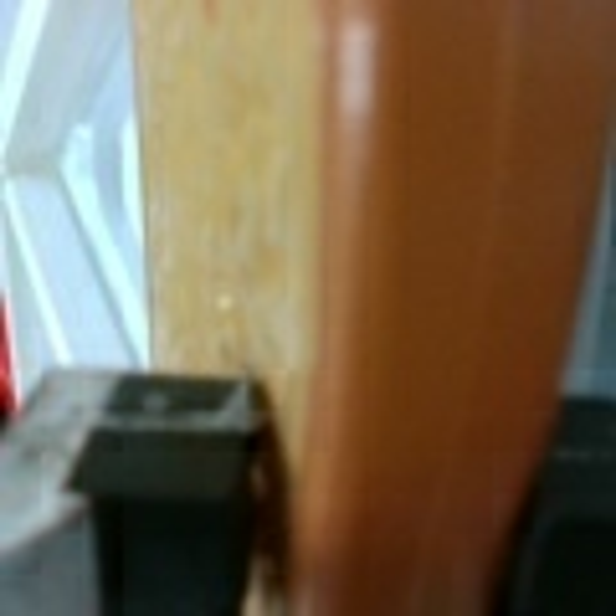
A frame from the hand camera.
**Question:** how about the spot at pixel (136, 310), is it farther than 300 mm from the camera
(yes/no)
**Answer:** no

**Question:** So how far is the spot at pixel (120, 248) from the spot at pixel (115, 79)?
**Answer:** about 30 mm

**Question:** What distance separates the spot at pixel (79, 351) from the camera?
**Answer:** about 138 mm

